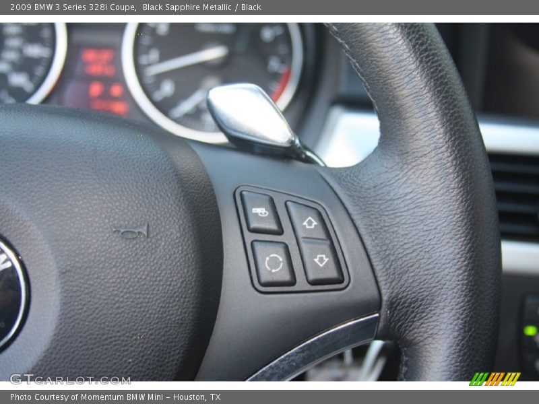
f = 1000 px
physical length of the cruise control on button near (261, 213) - 0.020 m
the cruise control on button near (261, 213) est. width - 0.012 m
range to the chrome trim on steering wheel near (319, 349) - 0.377 m
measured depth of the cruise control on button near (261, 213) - 0.377 m
